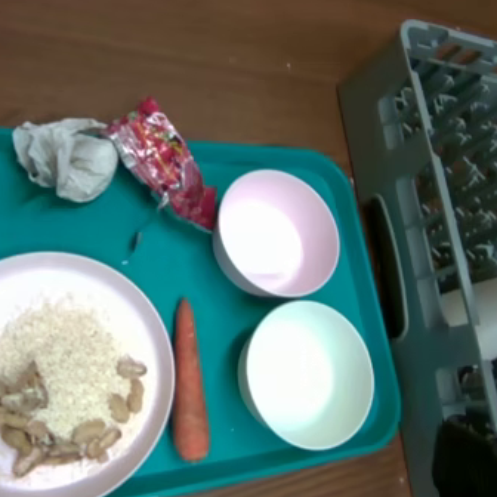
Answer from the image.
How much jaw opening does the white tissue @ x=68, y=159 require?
roughly 79 mm

